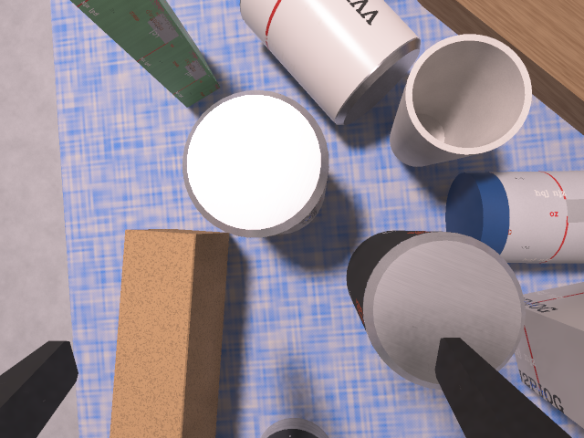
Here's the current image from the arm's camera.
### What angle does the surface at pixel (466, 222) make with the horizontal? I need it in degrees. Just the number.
90

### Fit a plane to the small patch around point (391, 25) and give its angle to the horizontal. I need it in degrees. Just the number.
29

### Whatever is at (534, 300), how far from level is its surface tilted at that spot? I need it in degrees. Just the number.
90

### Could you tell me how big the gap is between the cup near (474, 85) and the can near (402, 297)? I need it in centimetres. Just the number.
4.2

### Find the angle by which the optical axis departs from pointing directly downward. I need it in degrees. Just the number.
5

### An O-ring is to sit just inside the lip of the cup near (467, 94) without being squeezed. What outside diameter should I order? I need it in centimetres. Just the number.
5.7

